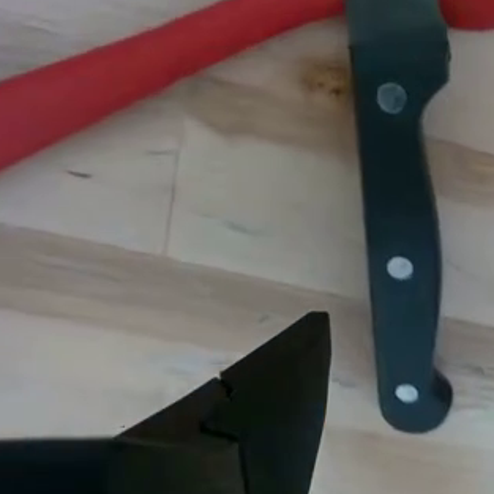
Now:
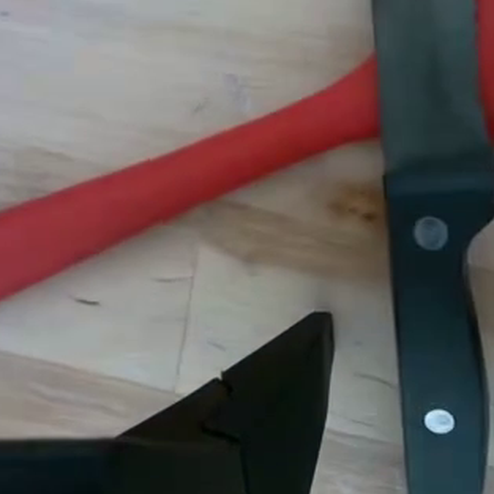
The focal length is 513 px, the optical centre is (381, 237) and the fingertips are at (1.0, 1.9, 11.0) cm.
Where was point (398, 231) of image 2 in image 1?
[363, 97]
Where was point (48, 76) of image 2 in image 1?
out of view
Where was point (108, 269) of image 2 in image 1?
[99, 142]
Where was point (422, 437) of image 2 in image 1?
[386, 294]
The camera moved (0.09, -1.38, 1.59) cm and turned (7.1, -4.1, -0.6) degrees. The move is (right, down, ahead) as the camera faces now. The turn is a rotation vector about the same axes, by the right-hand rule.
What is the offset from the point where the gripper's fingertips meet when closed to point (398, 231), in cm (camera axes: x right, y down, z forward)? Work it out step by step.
In image 1: (363, 97)
Lens distortion: small
Corrected for the turn = (363, 97) rotated by (-7.1, 4.1, 0.6) degrees = (401, 163)
Shift in y = 163 - 231 = -68 px
Pixels from centre = 163 - 237 = -74 px
Depth = (focal length * move down - pixels from centre * move ahead) / shift = (513 * (-1.38) - (-74) * 1.59) / (-68) = (-707.94 - (-117.66)) / (-68) = -590.28 / (-68) = 8.7 cm
Right of the camera = (x - centre x) * depth / focal length = (398 - 381) * 8.7 / 513 = 0.3 cm
Down from the camera = (y - centre y) * depth / focal length = (231 - 237) * 8.7 / 513 = -0.1 cm
From the fingertips = (right, down, depth) - fingertips = (0.3, -0.1, 8.7) - (1.0, 1.9, 11.0) = (-0.7, -2.0, -2.3) cm
Between the fingers? no
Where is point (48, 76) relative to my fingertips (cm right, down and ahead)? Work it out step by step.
In image 1: out of view, so can't triangulate
Estimated depth ~ 9.3 cm
Right of the camera ~ -6.2 cm
Down from the camera ~ -3.0 cm
From the fingertips = (right, down, depth) - fingertips = (-6.2, -3.0, 9.3) - (1.0, 1.9, 11.0) = (-7.2, -4.9, -1.7) cm
Between the fingers? no
